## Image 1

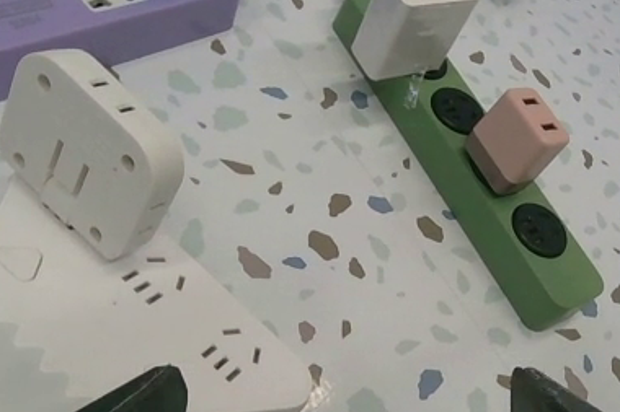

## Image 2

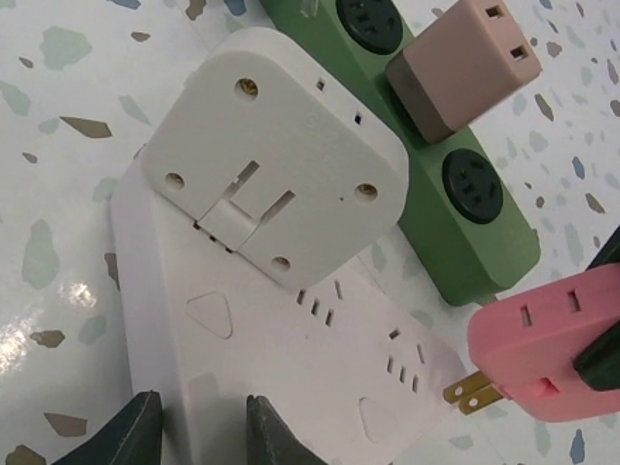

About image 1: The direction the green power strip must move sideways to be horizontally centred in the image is left.
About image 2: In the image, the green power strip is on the right.
